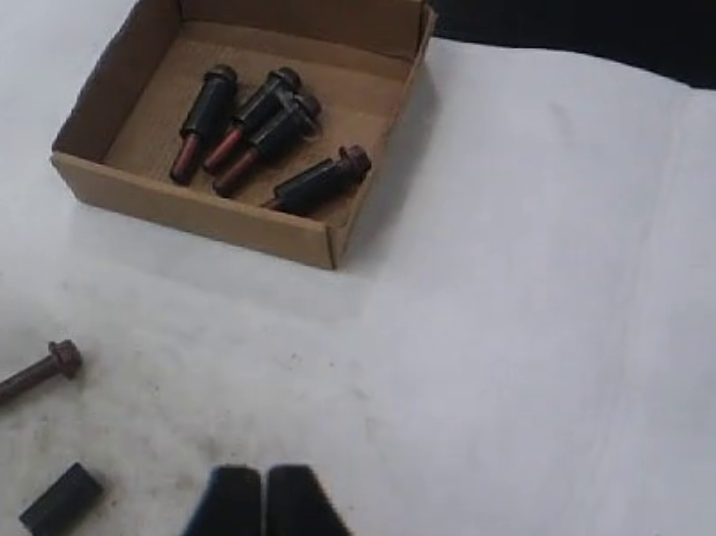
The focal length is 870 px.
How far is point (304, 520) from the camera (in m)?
0.10
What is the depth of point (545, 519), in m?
0.36
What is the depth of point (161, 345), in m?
0.42
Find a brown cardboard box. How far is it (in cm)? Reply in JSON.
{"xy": [354, 40], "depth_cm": 49.3}
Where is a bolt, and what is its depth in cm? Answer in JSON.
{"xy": [65, 361], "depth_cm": 41.1}
